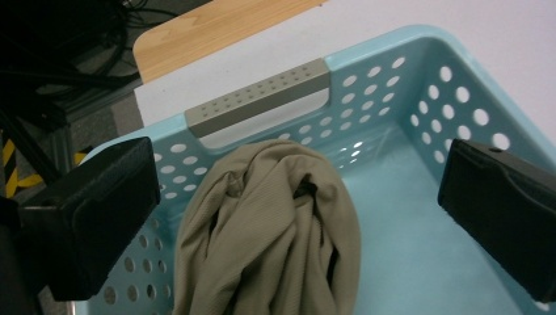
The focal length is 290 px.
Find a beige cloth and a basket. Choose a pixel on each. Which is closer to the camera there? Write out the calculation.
Beige cloth: at (269, 244), depth ≈ 12.6 cm
Basket: at (413, 95), depth ≈ 19.0 cm
Compare the depths: 12.6 < 19.0
Answer: beige cloth
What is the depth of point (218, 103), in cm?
15.3
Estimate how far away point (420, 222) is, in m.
0.191
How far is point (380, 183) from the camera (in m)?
0.206
